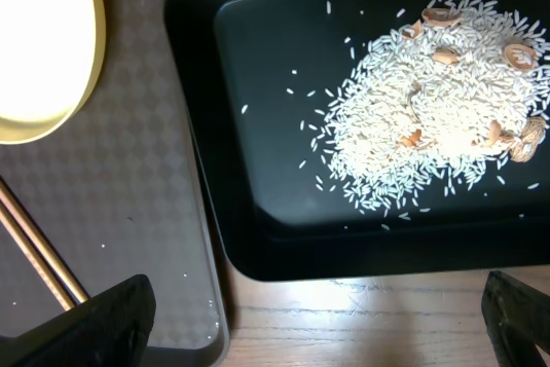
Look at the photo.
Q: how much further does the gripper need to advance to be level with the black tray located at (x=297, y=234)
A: 13.6 cm
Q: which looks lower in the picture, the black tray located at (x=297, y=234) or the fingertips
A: the fingertips
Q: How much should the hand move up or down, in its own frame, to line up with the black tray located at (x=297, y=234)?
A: down by 6.8 cm
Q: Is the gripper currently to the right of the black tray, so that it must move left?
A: yes
